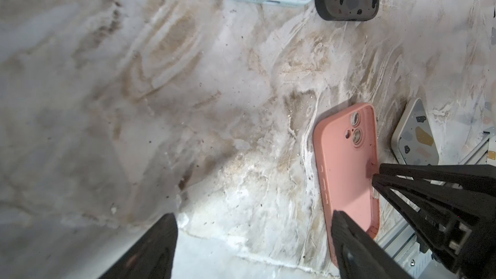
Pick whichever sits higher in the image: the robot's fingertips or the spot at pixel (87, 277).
The robot's fingertips

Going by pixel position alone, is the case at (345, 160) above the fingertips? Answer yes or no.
Yes

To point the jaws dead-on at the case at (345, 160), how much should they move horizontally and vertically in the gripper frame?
Right by 3.5 in, then down by 1.3 in

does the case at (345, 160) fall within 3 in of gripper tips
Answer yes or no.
No

